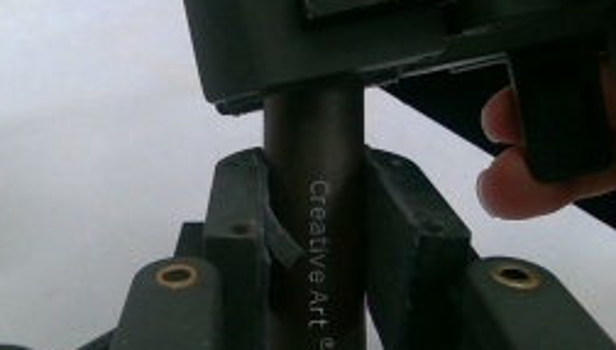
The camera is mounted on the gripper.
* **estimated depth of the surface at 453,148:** 36.4cm.
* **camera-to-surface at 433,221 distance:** 7.3cm.
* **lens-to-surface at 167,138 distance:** 26.5cm.
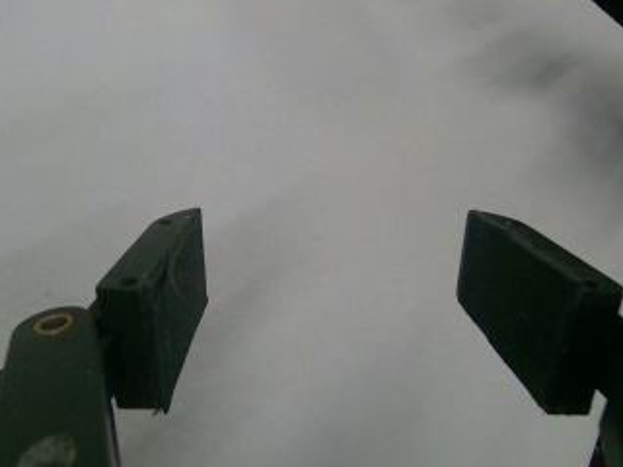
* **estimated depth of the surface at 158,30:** 19.8cm.
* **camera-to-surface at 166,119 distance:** 17.7cm.
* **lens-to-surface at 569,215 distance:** 26.5cm.
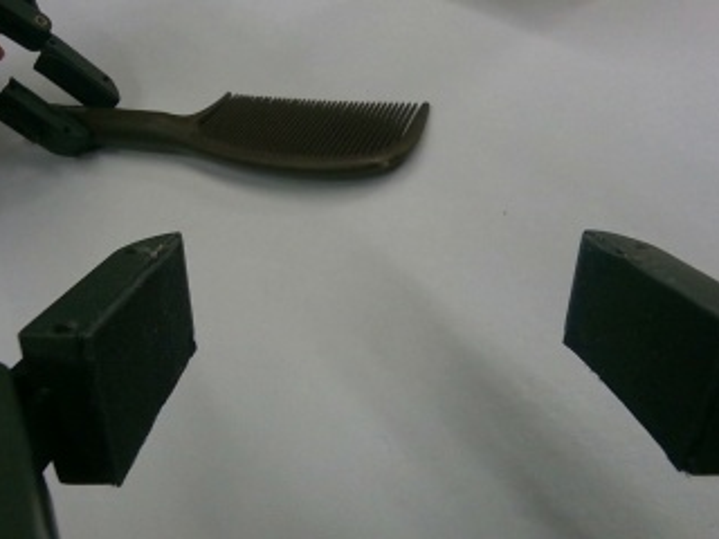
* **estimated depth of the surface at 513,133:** 18.7cm.
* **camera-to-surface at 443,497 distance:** 12.6cm.
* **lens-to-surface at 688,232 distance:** 14.9cm.
